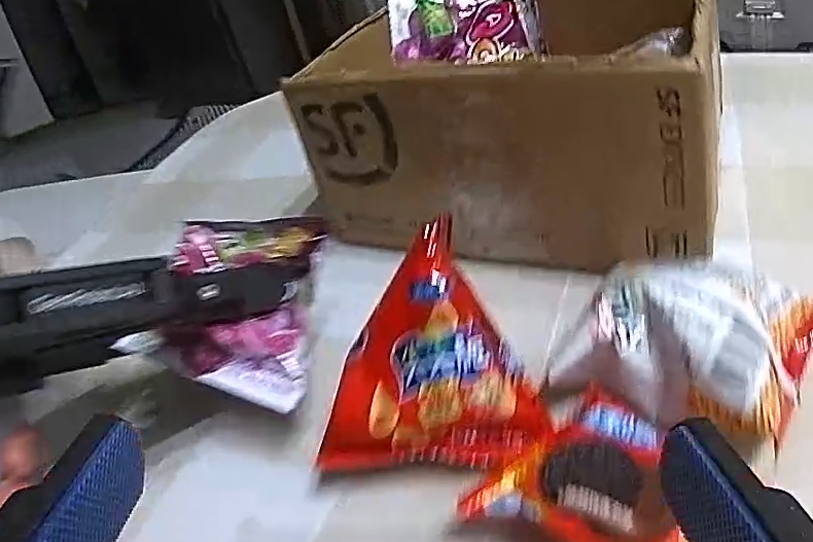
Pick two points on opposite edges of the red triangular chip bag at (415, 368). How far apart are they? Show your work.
Real span: about 7.1 cm
Endpoints: (329, 413), (495, 327)
Span in the image = sqrt((495 - 329)^2 + (413 - 327)^2) = 187 px
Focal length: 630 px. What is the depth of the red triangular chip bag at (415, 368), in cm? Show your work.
Depth = focal length * real span / span in the image = 630 * 7.1 / 187 = 23.9 cm
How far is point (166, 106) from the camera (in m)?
2.479
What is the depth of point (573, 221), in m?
0.291
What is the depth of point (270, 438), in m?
0.273
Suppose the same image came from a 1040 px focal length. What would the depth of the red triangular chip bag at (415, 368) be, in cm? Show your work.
Depth = focal length * real span / span in the image = 1040 * 7.1 / 187 = 39.5 cm
